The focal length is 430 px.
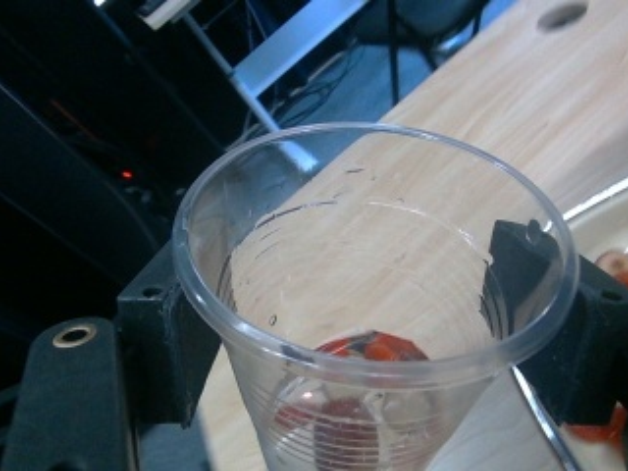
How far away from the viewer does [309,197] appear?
0.133m

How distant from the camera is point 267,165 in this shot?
11.5 centimetres

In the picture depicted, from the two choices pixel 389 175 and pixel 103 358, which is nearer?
pixel 103 358

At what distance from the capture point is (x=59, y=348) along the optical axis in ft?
0.218

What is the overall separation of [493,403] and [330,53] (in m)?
2.177

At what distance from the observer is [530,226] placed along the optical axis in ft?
0.295

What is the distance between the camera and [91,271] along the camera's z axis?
51.37 inches

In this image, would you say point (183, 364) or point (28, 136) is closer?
point (183, 364)

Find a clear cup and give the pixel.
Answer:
[375,295]

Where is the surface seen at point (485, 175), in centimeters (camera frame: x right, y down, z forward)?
(4.2, -1.5, 10.4)

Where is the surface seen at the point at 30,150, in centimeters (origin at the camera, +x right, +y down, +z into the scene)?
(-75.7, -22.8, 114.0)

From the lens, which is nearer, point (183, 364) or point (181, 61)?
point (183, 364)

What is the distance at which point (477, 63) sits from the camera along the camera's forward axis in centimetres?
49.4

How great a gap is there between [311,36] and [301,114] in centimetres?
35.7

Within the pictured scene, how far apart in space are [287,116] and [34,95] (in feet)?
3.524

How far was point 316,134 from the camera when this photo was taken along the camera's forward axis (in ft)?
0.395

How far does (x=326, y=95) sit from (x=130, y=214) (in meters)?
1.149

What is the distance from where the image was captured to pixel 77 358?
0.064 m
